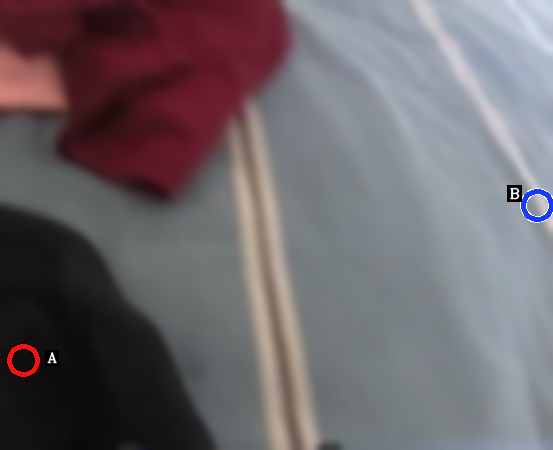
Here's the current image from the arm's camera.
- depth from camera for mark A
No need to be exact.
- Close to 13 centimetres.
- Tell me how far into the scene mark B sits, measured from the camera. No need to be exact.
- Maybe 23 centimetres.
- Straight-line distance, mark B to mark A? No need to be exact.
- I'd say 24 centimetres.
